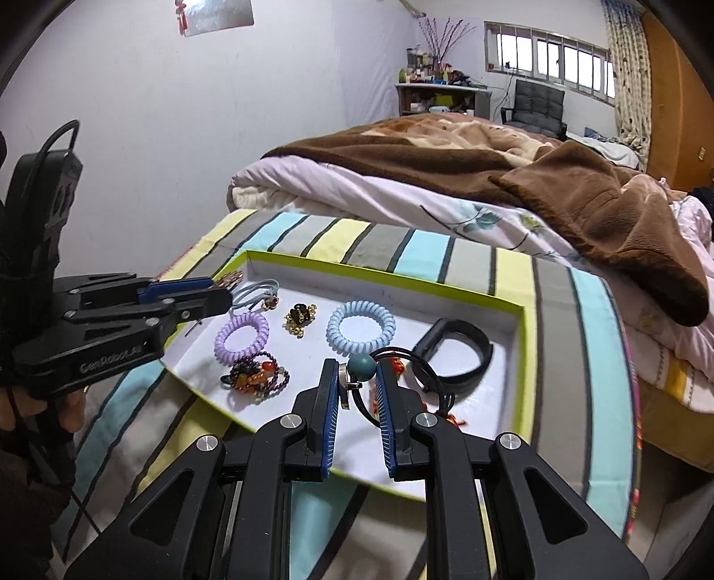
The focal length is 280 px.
A rangefinder aimed at the gold charm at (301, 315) accidentally measured the teal bead at (360, 365) instead. Is the resulting reading for the gold charm too low or too high?
Answer:
too low
With one ping from a sonar on the camera, would it pick up the echo off the gold charm before the one off the teal bead at (360, 365)?
Answer:
no
